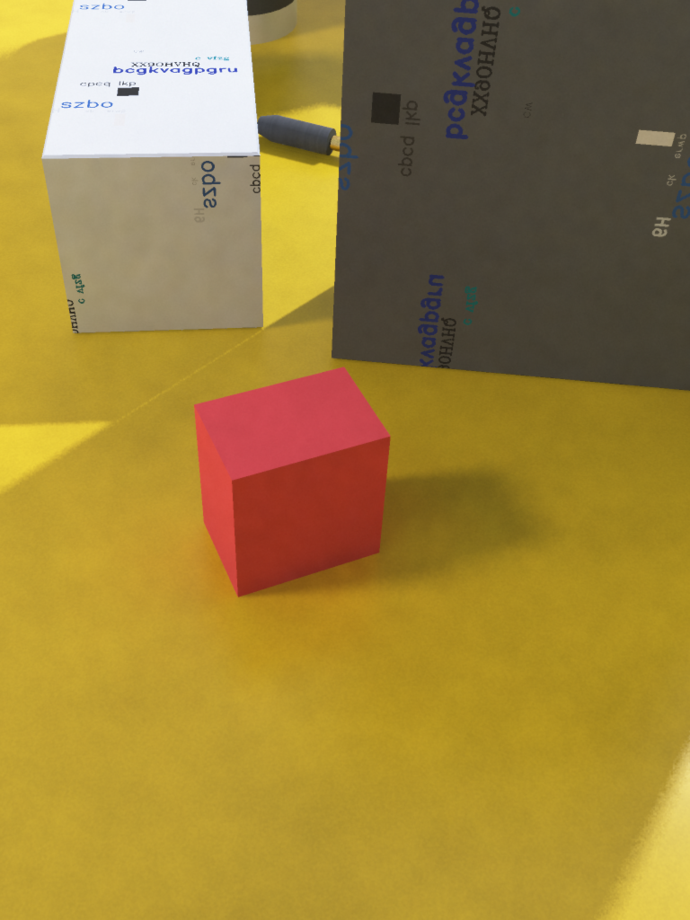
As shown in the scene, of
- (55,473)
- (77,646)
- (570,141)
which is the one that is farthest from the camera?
(55,473)

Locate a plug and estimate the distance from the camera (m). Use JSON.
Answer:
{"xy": [298, 134], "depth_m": 0.460}

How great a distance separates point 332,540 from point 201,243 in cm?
11.9

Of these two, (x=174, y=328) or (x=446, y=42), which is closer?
(x=446, y=42)

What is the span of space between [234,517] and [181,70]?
0.597 feet

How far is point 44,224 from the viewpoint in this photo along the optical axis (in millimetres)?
418

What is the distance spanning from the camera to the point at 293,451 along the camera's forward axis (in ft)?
0.87

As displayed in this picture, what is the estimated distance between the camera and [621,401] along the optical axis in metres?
0.36

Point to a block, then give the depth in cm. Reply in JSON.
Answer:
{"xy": [292, 478], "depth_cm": 26.7}

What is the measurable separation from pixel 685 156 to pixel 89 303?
7.78 inches

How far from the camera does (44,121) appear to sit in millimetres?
477

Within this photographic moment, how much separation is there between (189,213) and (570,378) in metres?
0.14

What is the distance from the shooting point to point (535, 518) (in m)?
0.32

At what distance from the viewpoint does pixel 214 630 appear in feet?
0.93

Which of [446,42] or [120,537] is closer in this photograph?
[446,42]

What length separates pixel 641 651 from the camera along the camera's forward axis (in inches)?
11.14

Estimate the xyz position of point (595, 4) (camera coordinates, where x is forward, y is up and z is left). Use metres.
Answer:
(0.273, 0.118, -0.065)

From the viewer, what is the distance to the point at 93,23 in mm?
391

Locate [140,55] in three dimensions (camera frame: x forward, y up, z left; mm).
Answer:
(373, 144, 73)
